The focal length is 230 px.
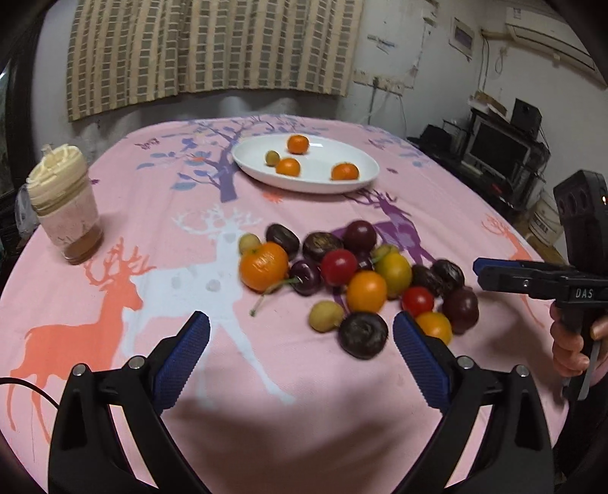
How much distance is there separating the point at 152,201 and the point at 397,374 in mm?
346

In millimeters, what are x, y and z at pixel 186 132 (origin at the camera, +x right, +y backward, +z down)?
(-296, -496, -304)

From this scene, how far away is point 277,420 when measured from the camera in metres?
0.118

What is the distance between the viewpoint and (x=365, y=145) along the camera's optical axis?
22.81 inches

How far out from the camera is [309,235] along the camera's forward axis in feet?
0.768

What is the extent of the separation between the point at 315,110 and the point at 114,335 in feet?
4.084

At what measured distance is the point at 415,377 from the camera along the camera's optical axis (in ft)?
0.263

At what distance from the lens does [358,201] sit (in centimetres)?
33.2

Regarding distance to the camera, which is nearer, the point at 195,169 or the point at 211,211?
the point at 211,211

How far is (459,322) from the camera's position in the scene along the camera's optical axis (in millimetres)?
165

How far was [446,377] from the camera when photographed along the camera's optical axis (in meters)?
0.060

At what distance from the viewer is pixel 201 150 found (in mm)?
418

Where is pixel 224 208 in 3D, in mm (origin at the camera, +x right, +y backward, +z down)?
(-96, -280, -52)

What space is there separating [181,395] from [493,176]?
169.1 centimetres

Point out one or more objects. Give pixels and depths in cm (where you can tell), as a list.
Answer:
- pink tablecloth (151, 227): 23.4 cm
- lidded cup (64, 209)
- white plate (364, 176)
- small brownish-green fruit (272, 157): 37.0 cm

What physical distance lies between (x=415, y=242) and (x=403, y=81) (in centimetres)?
132.0

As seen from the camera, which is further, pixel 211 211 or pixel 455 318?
pixel 211 211

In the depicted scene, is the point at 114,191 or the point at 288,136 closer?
the point at 114,191
